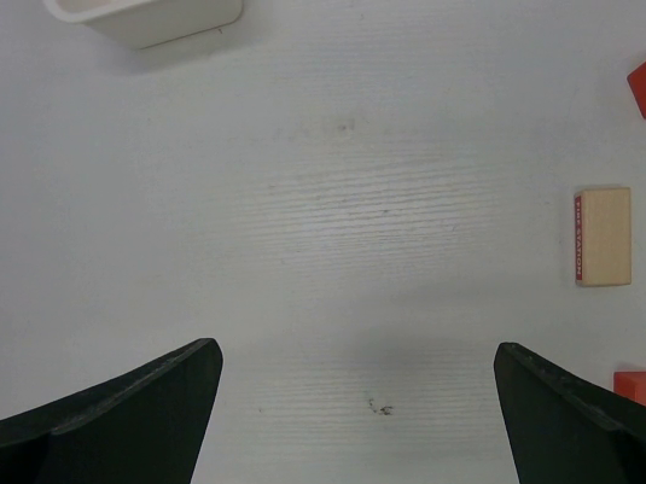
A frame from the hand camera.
Q1. Check this for me: is the pale tan block at pixel x=603, y=210 narrower than 70 millimeters?
1. No
2. Yes
A1. 2

Q2. Should the pale tan block at pixel x=603, y=210 go left or right if it is to be horizontally centred in this photo?
1. left
2. right
A2. 1

